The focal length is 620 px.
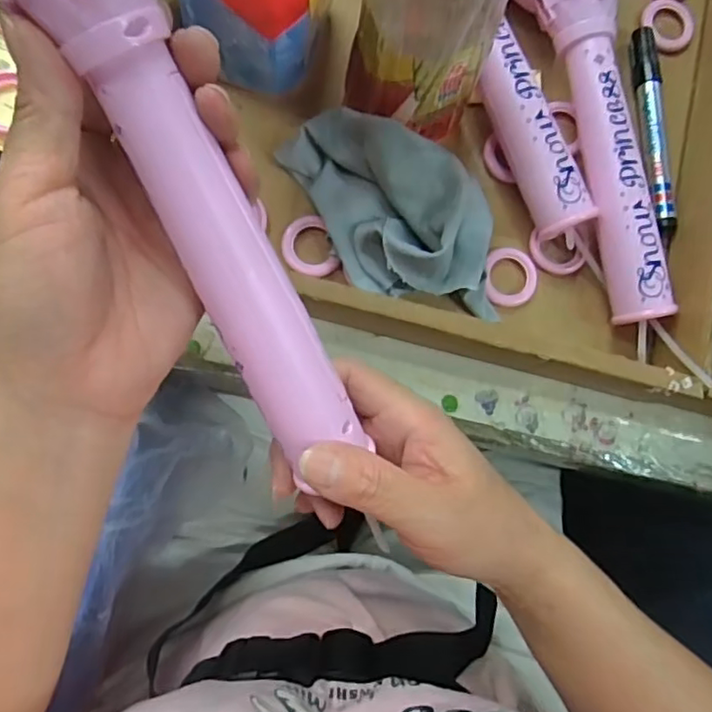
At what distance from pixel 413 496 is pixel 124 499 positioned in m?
0.17

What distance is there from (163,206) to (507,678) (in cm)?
36.8

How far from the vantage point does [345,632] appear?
1.231ft

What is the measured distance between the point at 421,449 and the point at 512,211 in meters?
0.20

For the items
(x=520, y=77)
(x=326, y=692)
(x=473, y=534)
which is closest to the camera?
(x=473, y=534)

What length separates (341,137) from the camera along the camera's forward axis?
364mm

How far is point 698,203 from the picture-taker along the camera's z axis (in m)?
0.38

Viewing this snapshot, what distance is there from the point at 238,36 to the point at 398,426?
22.7 cm

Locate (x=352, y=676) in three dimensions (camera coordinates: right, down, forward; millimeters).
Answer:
(-2, 177, 341)

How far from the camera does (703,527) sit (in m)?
0.46

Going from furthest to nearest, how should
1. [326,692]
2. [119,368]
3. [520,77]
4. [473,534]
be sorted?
1. [520,77]
2. [326,692]
3. [473,534]
4. [119,368]

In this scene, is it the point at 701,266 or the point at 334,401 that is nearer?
the point at 334,401

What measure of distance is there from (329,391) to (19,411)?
109 mm

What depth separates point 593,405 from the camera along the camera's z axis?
1.290ft

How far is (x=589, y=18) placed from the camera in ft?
1.21

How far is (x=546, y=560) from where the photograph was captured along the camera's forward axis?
0.27m

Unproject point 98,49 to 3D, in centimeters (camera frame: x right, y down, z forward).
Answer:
(-7.6, -9.0, 18.1)

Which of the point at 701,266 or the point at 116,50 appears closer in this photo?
the point at 116,50

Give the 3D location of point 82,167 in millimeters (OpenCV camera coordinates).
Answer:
(-96, -66, 216)

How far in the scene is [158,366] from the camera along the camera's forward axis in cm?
22.3

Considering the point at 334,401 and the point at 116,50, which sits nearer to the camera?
the point at 116,50

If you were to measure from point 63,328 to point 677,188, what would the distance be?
15.18 inches

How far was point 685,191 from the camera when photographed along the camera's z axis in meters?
0.40
